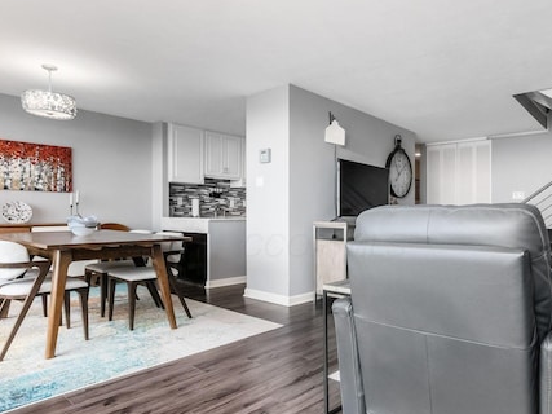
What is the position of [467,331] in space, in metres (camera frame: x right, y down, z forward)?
(0.51, 0.34, 0.97)

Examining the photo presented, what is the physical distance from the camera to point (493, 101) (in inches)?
183

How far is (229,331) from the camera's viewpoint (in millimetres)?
3149

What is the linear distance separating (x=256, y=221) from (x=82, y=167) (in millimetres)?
2742

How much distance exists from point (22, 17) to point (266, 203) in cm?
247

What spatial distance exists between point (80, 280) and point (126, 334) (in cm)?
55

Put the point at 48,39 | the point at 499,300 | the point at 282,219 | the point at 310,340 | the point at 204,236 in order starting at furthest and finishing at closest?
the point at 204,236 > the point at 282,219 > the point at 48,39 > the point at 310,340 > the point at 499,300

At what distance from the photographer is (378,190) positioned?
5.31m

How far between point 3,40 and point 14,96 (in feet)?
6.41

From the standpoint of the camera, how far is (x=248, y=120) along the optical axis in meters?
4.70

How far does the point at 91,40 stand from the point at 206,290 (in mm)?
2884

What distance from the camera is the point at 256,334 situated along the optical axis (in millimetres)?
3073

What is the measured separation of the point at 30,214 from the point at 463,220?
5.49m

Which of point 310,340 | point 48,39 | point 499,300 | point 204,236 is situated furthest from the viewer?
point 204,236

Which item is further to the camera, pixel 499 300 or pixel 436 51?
pixel 436 51

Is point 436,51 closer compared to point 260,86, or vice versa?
point 436,51

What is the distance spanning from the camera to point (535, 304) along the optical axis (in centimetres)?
91

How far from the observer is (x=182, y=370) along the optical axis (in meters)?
2.38

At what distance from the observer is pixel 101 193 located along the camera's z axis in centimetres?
589

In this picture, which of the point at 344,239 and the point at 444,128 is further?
the point at 444,128

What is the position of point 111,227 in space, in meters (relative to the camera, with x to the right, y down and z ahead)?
(-2.25, 0.31, 5.77)

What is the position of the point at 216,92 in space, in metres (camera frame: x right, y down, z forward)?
(-0.64, -1.27, 4.71)

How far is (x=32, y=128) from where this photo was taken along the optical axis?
17.7 feet
